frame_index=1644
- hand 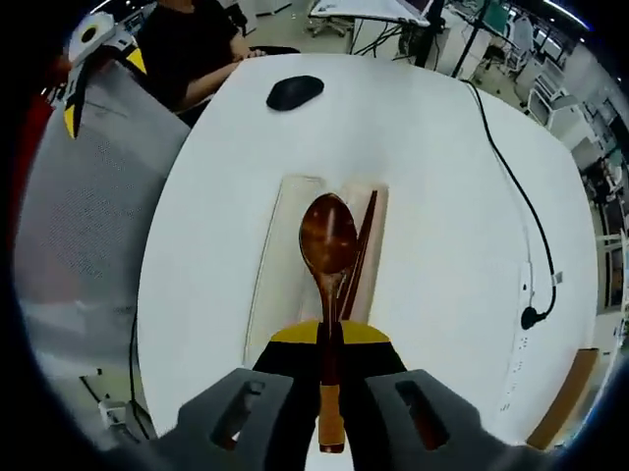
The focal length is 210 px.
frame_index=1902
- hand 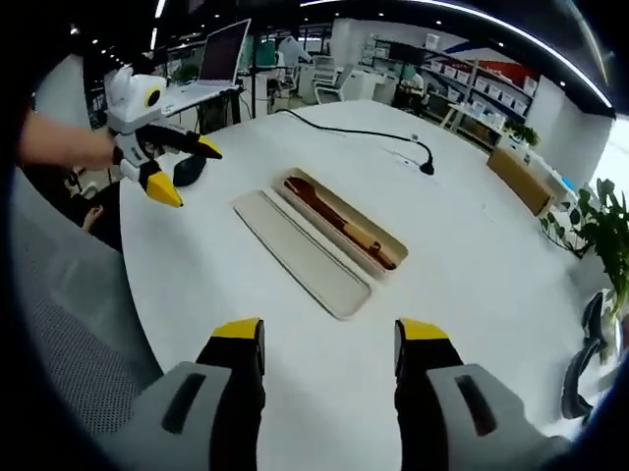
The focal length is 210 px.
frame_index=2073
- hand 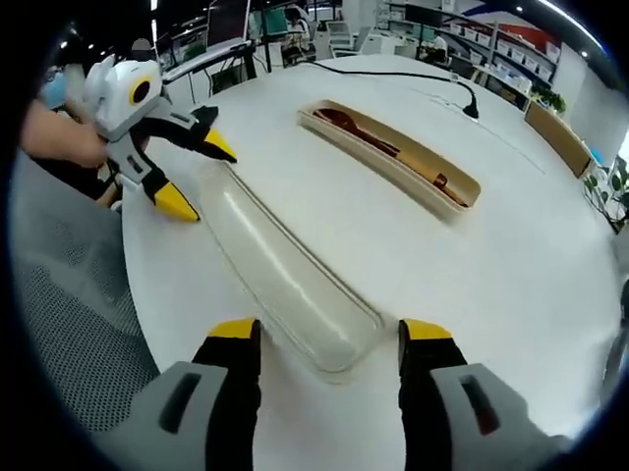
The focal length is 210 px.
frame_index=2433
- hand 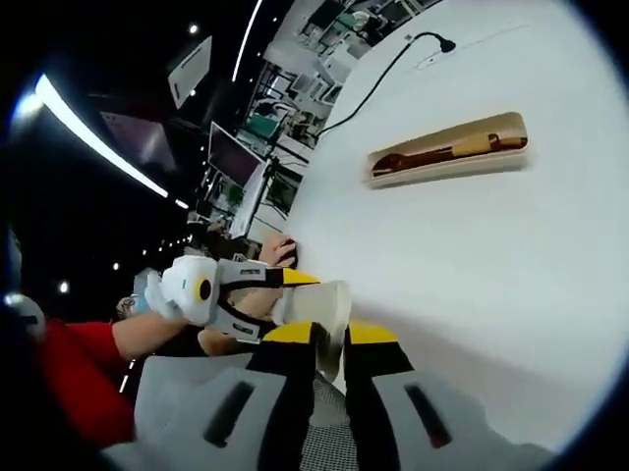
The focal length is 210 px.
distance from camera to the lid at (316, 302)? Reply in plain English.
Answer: 13.5 centimetres.
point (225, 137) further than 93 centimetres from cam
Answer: No
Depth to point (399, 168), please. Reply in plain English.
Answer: It's about 24.3 centimetres away.
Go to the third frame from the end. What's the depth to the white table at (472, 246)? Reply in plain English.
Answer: Around 29.8 centimetres.
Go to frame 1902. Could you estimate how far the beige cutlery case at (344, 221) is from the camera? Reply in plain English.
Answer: 28.0 centimetres from the camera.
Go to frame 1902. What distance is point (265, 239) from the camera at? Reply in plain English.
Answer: Maybe 26.6 centimetres.
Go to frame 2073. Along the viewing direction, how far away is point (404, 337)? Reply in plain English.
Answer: The camera is 8.9 centimetres from point (404, 337).
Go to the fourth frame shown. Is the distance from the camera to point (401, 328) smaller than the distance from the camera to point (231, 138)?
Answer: Yes
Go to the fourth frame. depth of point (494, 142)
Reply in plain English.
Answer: 13.4 centimetres or so.
